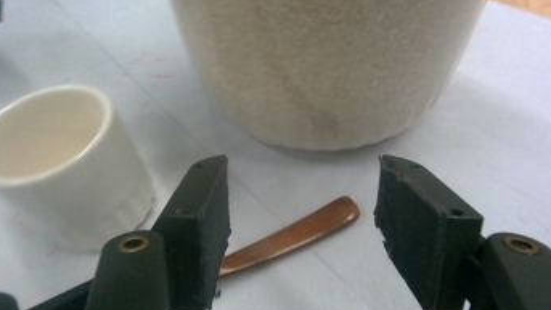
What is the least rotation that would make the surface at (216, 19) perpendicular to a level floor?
approx. 1 degree
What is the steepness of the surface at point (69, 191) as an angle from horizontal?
approx. 88 degrees
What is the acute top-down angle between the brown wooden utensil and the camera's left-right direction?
approx. 28 degrees
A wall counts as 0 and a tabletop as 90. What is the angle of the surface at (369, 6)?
approx. 3 degrees
